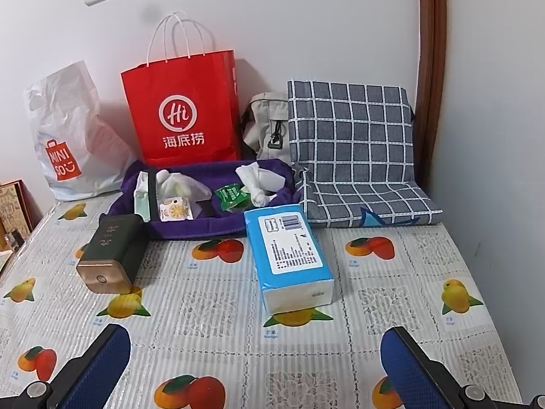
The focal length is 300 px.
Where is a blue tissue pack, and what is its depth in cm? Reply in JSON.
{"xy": [291, 259], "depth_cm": 36.7}
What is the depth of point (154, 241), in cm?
50.4
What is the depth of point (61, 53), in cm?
54.1
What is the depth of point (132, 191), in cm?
59.1
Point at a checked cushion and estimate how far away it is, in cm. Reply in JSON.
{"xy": [351, 146], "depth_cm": 55.3}
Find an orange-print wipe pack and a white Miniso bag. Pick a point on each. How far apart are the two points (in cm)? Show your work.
Orange-print wipe pack: pixel (176, 209), depth ≈ 52.5 cm
White Miniso bag: pixel (68, 137), depth ≈ 50.6 cm
Gap in the image plane ≈ 30.0 cm
Depth gap = 52.5 - 50.6 = 1.9 cm
Straight-line distance = √(gap in the image plane² + depth gap²) = √(30.0² + 1.9²) = 30.1 cm
